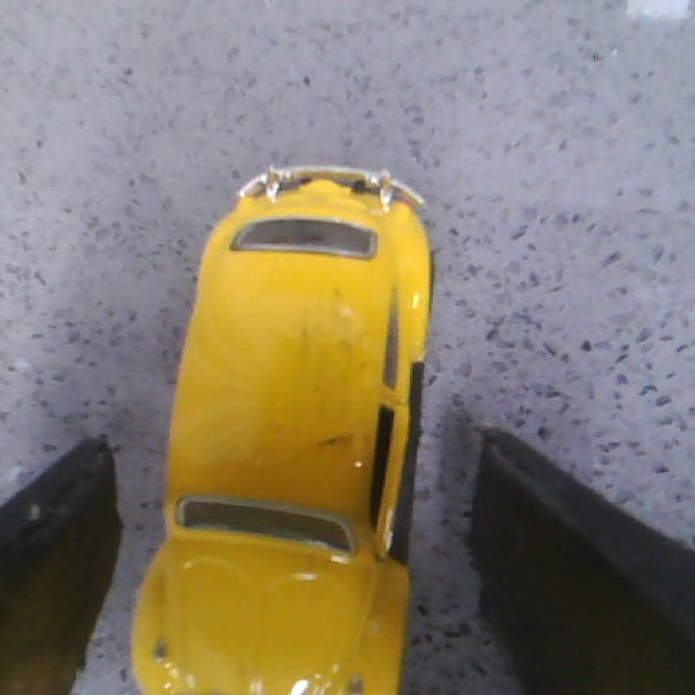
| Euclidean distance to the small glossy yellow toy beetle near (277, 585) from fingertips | 1.0 centimetres |
